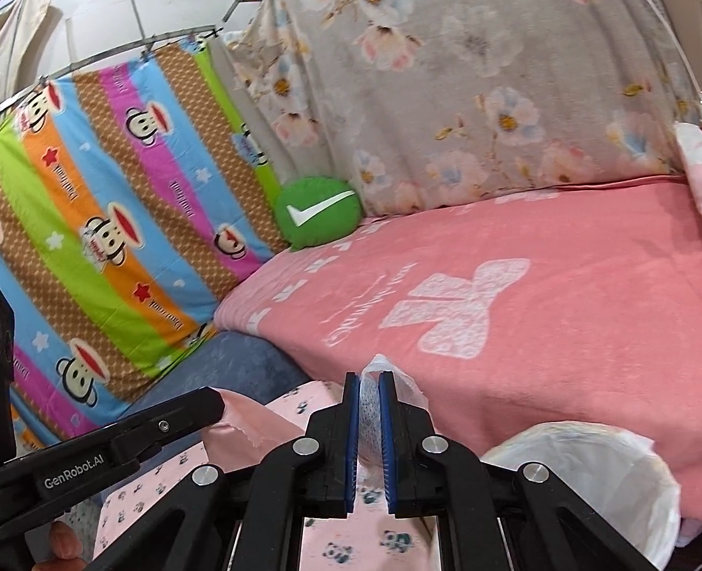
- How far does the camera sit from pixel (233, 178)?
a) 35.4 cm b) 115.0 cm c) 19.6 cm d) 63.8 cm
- b
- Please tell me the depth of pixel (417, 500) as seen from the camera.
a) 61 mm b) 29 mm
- a
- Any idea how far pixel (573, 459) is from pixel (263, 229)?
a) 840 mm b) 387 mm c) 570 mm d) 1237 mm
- d
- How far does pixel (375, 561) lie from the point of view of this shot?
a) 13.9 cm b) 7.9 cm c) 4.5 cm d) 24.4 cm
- d
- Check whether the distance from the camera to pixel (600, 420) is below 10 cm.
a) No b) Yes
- a
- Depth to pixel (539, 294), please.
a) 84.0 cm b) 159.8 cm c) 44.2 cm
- c
